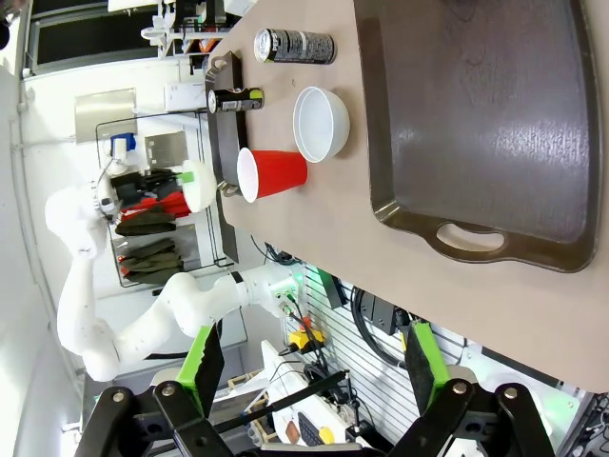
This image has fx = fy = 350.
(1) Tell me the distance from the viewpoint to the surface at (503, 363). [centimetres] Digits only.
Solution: 46.3
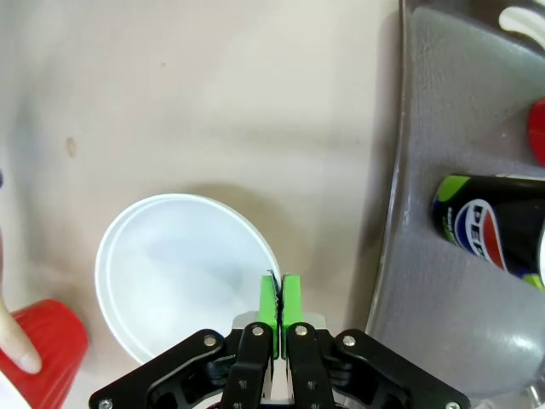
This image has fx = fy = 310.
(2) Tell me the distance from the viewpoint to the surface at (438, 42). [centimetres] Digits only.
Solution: 18.2
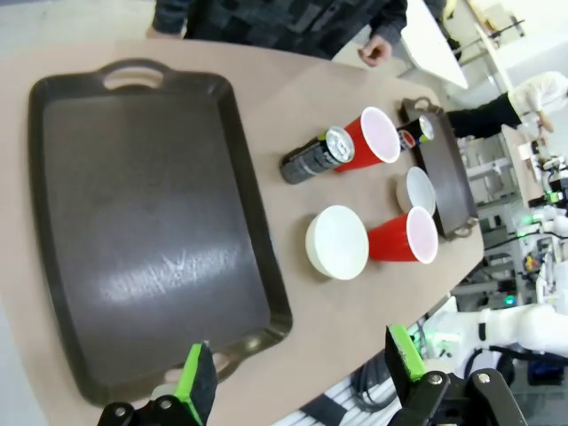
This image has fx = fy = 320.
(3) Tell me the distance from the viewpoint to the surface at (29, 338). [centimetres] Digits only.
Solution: 25.7
